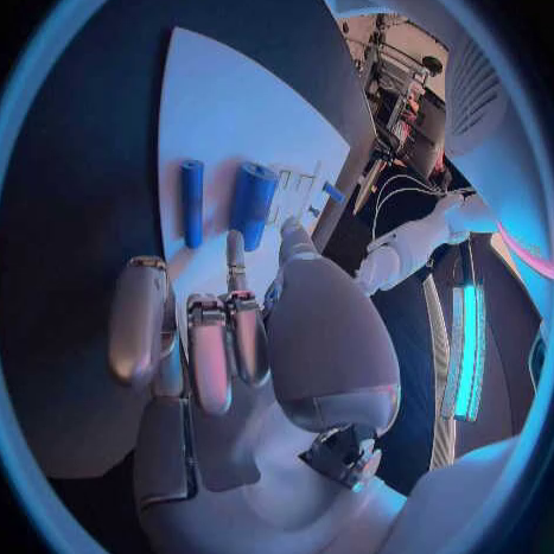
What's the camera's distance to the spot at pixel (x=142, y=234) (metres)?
Looks like 0.087 m.
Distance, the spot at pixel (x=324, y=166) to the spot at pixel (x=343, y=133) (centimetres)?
About 7.3 cm apart.
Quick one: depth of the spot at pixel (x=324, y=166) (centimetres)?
That's 25.4 cm.
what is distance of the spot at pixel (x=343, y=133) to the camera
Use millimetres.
Its depth is about 242 mm.
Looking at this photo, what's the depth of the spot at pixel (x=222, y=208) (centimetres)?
That's 13.5 cm.
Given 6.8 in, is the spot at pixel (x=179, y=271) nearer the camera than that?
yes
